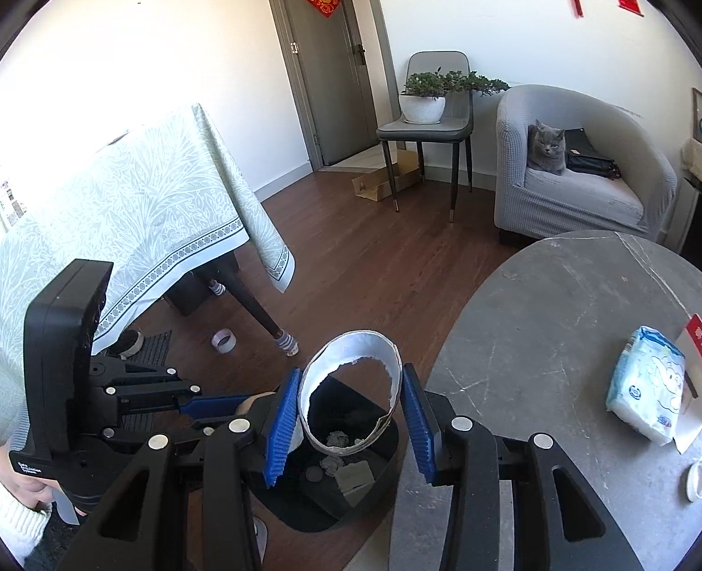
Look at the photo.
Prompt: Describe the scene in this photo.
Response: A black gripper with blue finger pads holds a pale ring in a room with a dark wooden floor. A table draped in a patterned cloth is on the left, and a grey marbled table is on the right. White walls, a grey door and some seating are in the background.

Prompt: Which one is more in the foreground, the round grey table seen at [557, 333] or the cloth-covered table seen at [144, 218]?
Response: The round grey table

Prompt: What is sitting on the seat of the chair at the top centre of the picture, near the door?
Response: A leafy plant in a white pot

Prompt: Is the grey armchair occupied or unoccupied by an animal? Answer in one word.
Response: Occupied

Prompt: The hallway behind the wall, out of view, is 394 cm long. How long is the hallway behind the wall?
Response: 394 cm

